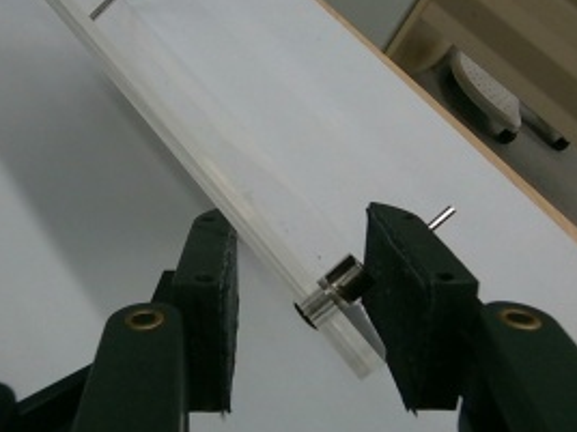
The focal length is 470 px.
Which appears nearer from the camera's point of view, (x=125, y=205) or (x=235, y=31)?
(x=125, y=205)

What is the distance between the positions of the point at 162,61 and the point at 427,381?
0.340 m

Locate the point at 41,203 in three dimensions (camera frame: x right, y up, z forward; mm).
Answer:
(-134, 7, 246)

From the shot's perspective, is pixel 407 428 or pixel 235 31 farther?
pixel 235 31

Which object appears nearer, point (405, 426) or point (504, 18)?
point (405, 426)

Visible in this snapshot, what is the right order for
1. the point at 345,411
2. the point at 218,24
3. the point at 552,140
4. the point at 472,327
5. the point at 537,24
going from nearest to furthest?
1. the point at 472,327
2. the point at 345,411
3. the point at 218,24
4. the point at 537,24
5. the point at 552,140

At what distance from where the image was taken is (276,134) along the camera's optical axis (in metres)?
0.362

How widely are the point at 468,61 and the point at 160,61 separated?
5.917 ft

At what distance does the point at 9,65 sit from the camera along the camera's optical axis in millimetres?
292

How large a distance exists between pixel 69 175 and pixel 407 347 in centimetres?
23.7

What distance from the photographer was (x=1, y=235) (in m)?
0.226

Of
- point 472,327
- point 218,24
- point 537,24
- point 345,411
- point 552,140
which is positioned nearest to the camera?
point 472,327

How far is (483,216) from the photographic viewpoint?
0.409 metres

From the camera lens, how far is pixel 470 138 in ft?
1.693

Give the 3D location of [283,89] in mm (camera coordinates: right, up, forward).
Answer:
(-5, 109, 403)

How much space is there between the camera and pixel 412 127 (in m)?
0.449

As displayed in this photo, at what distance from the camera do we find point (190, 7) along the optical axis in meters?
0.423

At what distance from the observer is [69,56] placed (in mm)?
320

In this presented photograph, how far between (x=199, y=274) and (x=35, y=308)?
17.4cm

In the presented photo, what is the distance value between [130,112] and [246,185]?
9.3 cm

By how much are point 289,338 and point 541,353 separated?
0.205 metres

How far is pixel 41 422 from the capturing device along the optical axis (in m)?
0.060

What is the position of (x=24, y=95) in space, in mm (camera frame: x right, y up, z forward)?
(-166, 76, 283)
